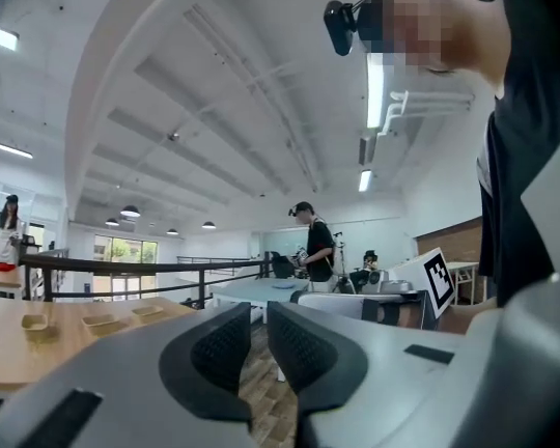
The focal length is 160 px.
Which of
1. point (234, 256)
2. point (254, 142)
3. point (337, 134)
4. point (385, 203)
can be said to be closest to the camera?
point (337, 134)

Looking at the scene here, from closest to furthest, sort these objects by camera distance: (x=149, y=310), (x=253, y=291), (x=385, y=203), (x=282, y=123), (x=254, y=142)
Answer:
(x=149, y=310), (x=253, y=291), (x=282, y=123), (x=254, y=142), (x=385, y=203)

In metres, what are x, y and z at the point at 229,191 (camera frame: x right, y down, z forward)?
(-2.025, -1.336, 6.078)

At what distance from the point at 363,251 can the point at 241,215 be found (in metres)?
5.060

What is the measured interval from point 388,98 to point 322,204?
417.6cm

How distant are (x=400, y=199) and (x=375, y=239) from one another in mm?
1524

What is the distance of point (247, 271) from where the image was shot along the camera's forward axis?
4795 mm

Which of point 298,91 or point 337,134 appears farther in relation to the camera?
point 337,134

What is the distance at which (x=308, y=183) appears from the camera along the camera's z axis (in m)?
5.082

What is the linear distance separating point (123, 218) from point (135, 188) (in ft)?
6.852

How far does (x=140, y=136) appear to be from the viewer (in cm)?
251.0

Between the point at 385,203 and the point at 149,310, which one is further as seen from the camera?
the point at 385,203

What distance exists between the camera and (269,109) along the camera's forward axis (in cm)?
219.8

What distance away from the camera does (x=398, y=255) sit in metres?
4.316

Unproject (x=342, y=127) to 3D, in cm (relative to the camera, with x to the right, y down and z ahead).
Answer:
(127.4, -190.1, 275.3)

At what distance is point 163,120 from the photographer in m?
2.401

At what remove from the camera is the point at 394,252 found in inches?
173.18

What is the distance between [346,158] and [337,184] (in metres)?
1.579

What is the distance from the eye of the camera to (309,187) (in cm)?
592.8

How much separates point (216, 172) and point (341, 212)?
439.2 cm

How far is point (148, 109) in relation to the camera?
2.013 meters

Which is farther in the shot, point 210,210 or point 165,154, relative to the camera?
point 210,210

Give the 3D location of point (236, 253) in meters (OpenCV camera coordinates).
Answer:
(-1.897, 1.325, 6.730)
